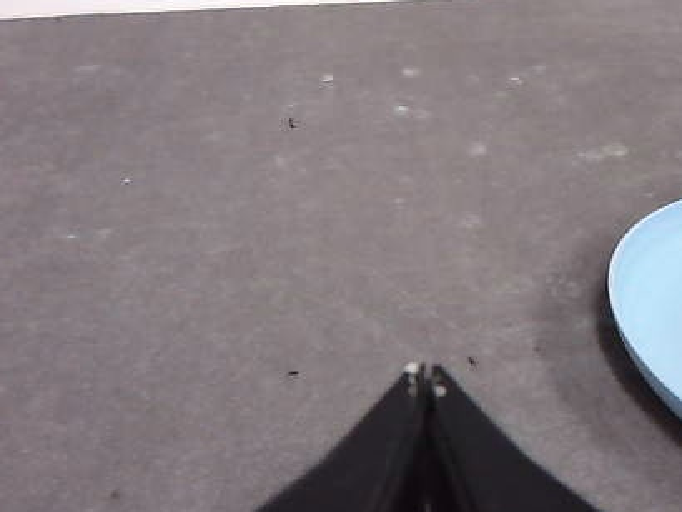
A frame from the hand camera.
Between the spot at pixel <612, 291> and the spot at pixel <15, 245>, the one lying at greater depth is the spot at pixel <15, 245>.
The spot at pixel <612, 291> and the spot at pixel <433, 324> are 7.9cm apart.
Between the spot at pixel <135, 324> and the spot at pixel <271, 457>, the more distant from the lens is the spot at pixel <135, 324>.
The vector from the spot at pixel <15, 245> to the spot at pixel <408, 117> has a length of 25.5cm.
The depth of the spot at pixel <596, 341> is 31.6cm.
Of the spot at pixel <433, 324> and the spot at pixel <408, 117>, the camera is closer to the spot at pixel <433, 324>.
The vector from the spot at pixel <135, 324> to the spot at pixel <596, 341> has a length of 20.2cm.
